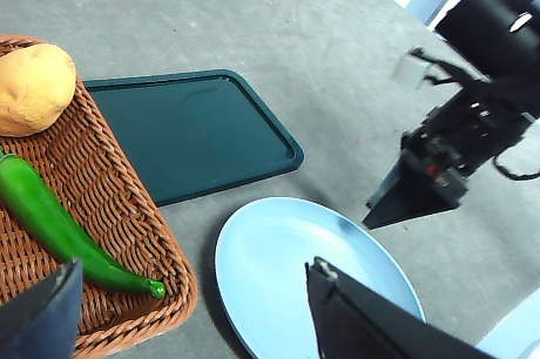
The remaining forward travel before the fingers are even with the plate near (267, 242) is 33.3 cm.
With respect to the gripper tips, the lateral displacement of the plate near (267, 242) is 6.4 cm to the right.
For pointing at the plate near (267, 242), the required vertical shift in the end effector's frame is down.
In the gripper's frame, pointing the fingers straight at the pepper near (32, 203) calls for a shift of 11.8 cm to the left and 8.5 cm down.
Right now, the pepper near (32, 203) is 28.4 cm from the gripper tips.
